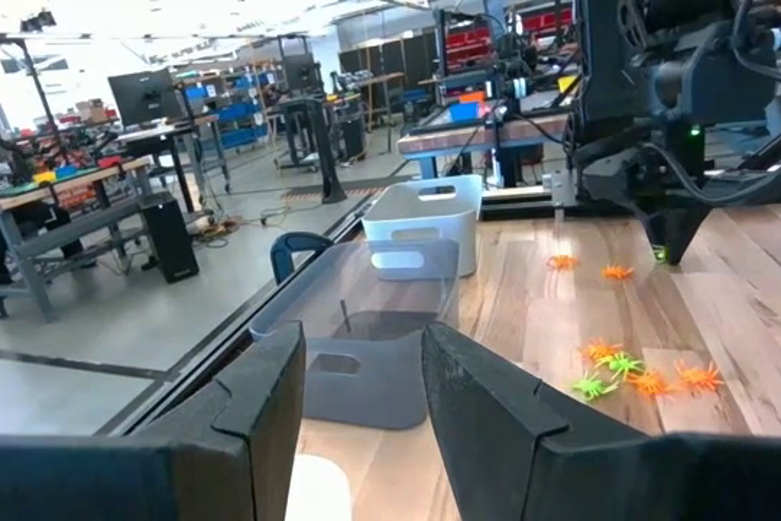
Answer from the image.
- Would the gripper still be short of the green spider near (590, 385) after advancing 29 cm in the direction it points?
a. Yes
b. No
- b. No
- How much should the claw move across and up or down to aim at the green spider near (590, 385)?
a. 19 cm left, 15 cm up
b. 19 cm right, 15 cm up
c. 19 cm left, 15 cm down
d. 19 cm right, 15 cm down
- d. 19 cm right, 15 cm down
